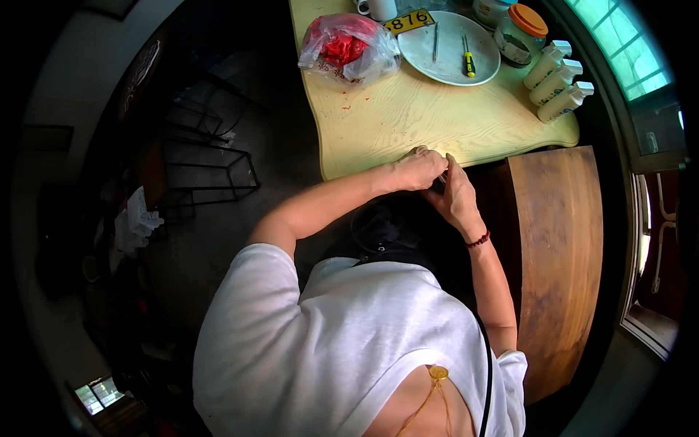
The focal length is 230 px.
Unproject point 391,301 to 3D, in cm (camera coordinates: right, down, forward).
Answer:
(4.1, 8.9, 22.1)

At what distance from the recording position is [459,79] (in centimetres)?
49.0

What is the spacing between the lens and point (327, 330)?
0.177m

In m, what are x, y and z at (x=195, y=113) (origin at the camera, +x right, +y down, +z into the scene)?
(-1.595, -1.046, 1.698)

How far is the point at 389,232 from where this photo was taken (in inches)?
27.43

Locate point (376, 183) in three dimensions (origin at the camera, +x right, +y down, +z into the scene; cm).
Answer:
(3.7, -5.0, 33.4)

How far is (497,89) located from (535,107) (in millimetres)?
136

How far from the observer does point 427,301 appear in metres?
0.252

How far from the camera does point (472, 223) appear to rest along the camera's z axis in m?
0.319

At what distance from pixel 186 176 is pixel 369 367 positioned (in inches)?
88.32

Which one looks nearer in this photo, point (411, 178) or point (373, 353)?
point (373, 353)

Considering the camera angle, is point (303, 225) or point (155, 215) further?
point (155, 215)

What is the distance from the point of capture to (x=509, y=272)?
489 mm

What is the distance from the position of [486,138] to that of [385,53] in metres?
0.342

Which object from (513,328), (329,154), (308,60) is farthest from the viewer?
(329,154)

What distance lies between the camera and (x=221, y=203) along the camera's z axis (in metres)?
1.699

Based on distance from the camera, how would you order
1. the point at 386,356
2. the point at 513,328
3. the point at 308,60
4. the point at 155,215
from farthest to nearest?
1. the point at 155,215
2. the point at 308,60
3. the point at 513,328
4. the point at 386,356

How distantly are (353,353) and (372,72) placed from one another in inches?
22.58

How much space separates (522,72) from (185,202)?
2560mm

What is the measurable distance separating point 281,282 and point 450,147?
50.6cm

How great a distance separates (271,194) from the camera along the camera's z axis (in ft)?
4.967

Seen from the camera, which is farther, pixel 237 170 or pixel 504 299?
pixel 237 170

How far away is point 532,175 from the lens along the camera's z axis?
0.385m
